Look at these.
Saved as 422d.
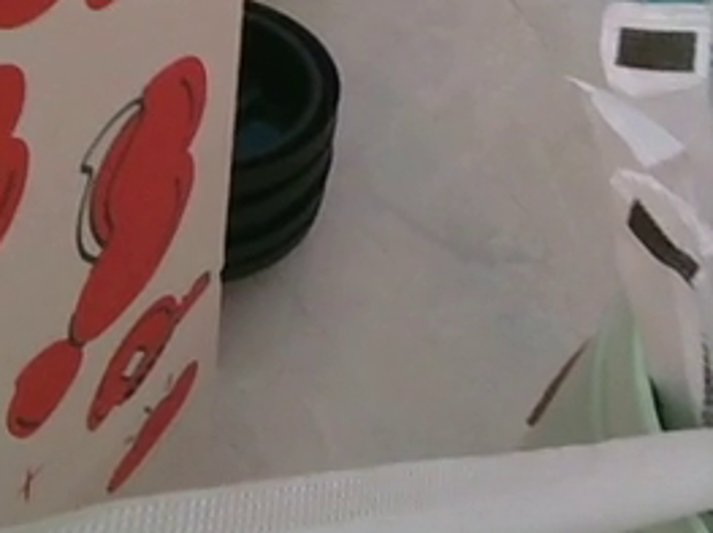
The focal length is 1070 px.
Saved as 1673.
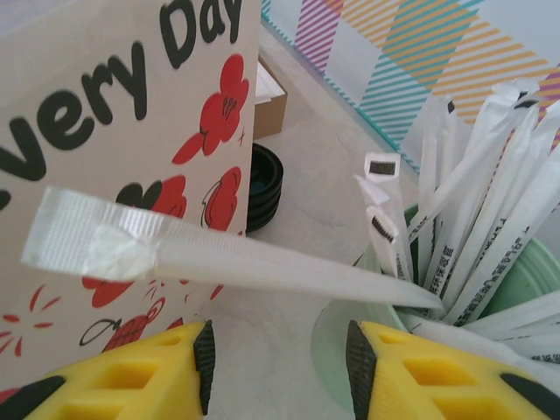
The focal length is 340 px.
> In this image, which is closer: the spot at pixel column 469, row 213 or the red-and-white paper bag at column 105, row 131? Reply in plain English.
Pretty sure it's the red-and-white paper bag at column 105, row 131.
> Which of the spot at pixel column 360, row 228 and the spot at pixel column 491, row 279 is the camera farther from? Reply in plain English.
The spot at pixel column 360, row 228 is the farther one.
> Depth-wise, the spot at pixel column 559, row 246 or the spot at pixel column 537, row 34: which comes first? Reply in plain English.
It's the spot at pixel column 537, row 34.
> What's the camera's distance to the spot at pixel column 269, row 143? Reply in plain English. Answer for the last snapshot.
16.7 inches or so.
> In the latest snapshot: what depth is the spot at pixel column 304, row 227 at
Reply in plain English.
I'd say 14.2 inches.
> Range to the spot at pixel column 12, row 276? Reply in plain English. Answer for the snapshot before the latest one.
About 6.3 inches from the camera.
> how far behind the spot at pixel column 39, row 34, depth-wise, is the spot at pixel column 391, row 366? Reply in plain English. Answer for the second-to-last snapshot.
By about 8.1 inches.
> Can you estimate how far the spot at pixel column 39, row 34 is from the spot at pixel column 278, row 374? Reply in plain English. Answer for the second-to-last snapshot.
Approximately 8.2 inches.
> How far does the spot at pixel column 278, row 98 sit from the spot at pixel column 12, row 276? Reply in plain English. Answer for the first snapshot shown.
Estimated: 7.0 inches.
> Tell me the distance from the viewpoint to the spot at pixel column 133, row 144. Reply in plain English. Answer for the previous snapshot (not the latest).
It's about 7.0 inches away.
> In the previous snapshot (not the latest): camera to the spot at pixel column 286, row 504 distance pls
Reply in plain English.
Roughly 3.6 inches.
